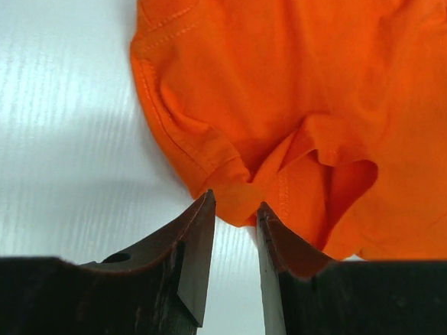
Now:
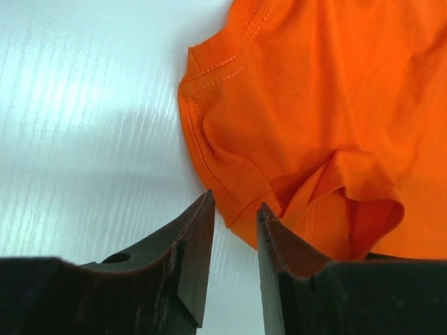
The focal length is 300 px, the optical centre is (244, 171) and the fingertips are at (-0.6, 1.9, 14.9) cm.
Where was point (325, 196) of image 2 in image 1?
[297, 162]
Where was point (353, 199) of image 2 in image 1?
[327, 164]
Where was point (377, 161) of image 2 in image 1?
[349, 124]
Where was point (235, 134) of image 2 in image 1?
[196, 98]
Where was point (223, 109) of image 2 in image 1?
[180, 70]
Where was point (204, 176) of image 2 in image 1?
[165, 144]
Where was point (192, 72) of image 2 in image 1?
[143, 27]
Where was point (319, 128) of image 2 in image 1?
[287, 92]
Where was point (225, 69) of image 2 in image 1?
[179, 23]
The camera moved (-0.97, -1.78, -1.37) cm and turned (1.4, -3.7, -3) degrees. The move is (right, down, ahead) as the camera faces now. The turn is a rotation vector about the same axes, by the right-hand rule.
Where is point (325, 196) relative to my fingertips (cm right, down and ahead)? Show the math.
In image 1: (297, 162)
Lens distortion: small
With the camera's turn undone = (297, 162) rotated by (-1.4, 3.7, 3) degrees = (317, 173)
Parallax in y = 173 - 196 = -23 px
Pixels from centre = 173 - 171 = 2 px
Depth = (focal length * move down - pixels from centre * move ahead) / parallax = (300 * (-1.78) - 2 * (-1.37)) / (-23) = (-534 - (-2.74)) / (-23) = -531.26 / (-23) = 23.1 cm
Right of the camera = (x - centre x) * depth / focal length = (325 - 244) * 23.1 / 300 = 6.2 cm
Down from the camera = (y - centre y) * depth / focal length = (196 - 171) * 23.1 / 300 = 1.9 cm
Offset = (right, down, depth) - fingertips = (6.2, 1.9, 23.1) - (-0.6, 1.9, 14.9) = (6.8, 0.0, 8.2) cm
Between the fingers? no
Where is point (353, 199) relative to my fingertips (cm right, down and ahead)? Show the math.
In image 1: (327, 164)
Lens distortion: small
With the camera's turn undone = (327, 164) rotated by (-1.4, 3.7, 3) degrees = (348, 176)
Parallax in y = 176 - 199 = -23 px
Pixels from centre = 176 - 171 = 5 px
Depth = (focal length * move down - pixels from centre * move ahead) / parallax = (300 * (-1.78) - 5 * (-1.37)) / (-23) = (-534 - (-6.85)) / (-23) = -527.15 / (-23) = 22.9 cm
Right of the camera = (x - centre x) * depth / focal length = (353 - 244) * 22.9 / 300 = 8.3 cm
Down from the camera = (y - centre y) * depth / focal length = (199 - 171) * 22.9 / 300 = 2.1 cm
Offset = (right, down, depth) - fingertips = (8.3, 2.1, 22.9) - (-0.6, 1.9, 14.9) = (8.9, 0.2, 8.0) cm
Between the fingers? no
